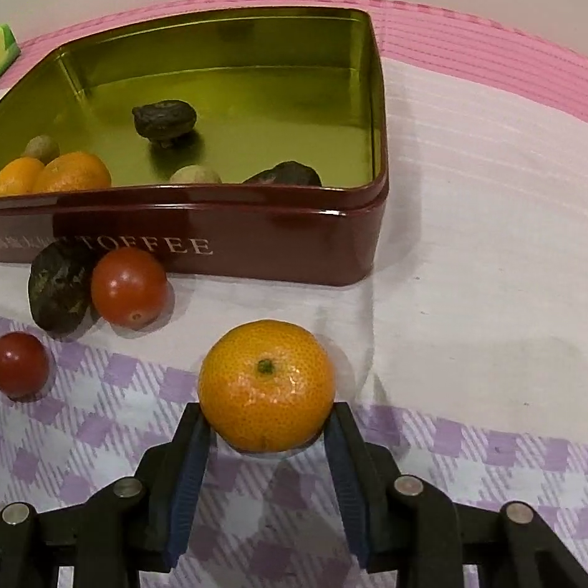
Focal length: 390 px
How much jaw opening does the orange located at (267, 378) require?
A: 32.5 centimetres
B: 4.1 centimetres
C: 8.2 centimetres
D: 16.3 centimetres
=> B
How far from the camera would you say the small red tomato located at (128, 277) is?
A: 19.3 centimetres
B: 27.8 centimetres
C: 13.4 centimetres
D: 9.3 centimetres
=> C
